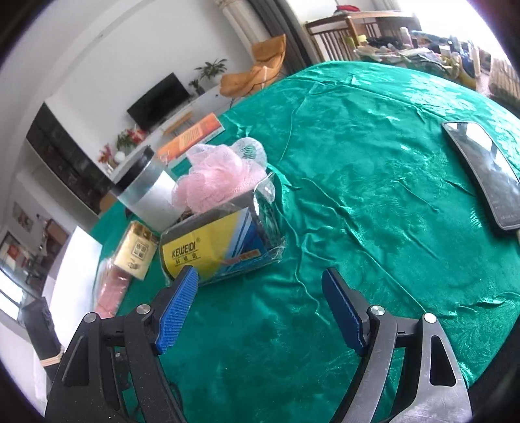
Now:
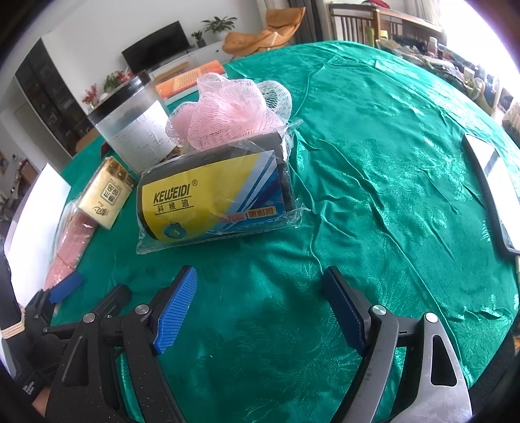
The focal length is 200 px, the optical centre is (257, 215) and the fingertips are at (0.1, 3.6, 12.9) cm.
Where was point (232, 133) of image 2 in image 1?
[221, 193]
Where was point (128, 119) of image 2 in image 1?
[143, 190]
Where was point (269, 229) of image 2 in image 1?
[260, 266]
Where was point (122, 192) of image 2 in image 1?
[149, 248]
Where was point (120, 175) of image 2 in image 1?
[145, 235]
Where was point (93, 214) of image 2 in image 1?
[127, 269]
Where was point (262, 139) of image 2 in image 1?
[239, 199]
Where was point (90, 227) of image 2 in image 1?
[125, 279]
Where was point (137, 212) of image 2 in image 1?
[161, 265]
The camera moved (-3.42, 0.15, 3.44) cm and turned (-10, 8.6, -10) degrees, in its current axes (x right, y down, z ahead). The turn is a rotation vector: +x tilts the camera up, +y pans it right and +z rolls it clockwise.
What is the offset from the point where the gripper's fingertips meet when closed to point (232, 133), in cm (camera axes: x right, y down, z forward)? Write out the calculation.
Same point in image 1: (221, 193)
Lens distortion: small
Corrected for the turn = (221, 193) rotated by (10, -8.6, 10) degrees = (195, 146)
Shift in x = 195 - 232 = -37 px
Pixels from centre = 195 - 257 = -62 px
Depth = (focal length · move right - pixels from centre · move ahead) / shift = (200 · (-3.42) - (-62) · 3.44) / (-37) = (-684 - (-213.28)) / (-37) = -470.72 / (-37) = 12.7 cm
Right of the camera ≈ -1.7 cm
Down from the camera ≈ -5.6 cm
From the fingertips = (right, down, depth) - fingertips = (-1.7, -5.6, 12.7) - (0.1, 3.6, 12.9) = (-1.8, -9.2, -0.2) cm
Between the fingers? no
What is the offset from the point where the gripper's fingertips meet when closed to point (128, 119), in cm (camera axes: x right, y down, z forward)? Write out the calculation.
Same point in image 1: (143, 190)
Lens distortion: too large to triangulate
Depth ≈ 15.0 cm
Right of the camera ≈ -12.7 cm
Down from the camera ≈ -9.5 cm
From the fingertips = (right, down, depth) - fingertips = (-12.7, -9.5, 15.0) - (0.1, 3.6, 12.9) = (-12.8, -13.1, 2.1) cm
Between the fingers? no
